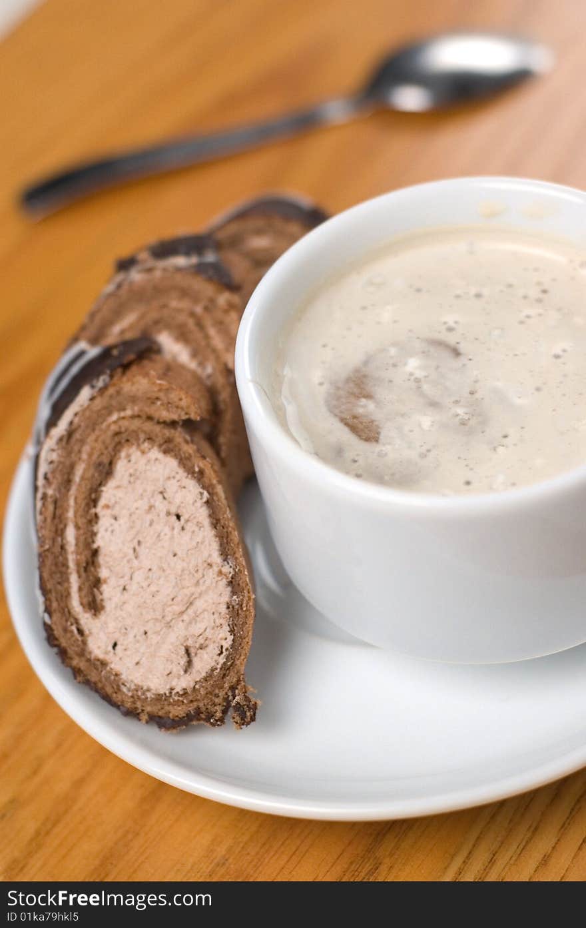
which is larger the cream filling at pixel x=155, y=576 or the chocolate swiss roll slice at pixel x=142, y=539
=> The chocolate swiss roll slice
In the real world, how wide is the cream filling at pixel x=155, y=576?
=> Approx. 2.6 cm
Tell me the actual length of the metal spoon at pixel x=384, y=88.
=> Approx. 13.1 cm
